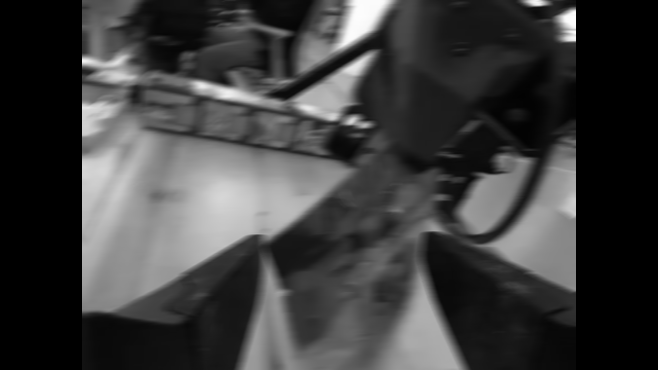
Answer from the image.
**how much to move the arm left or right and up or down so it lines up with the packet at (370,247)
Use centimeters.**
1.1 centimetres to the right, 0.3 centimetres down

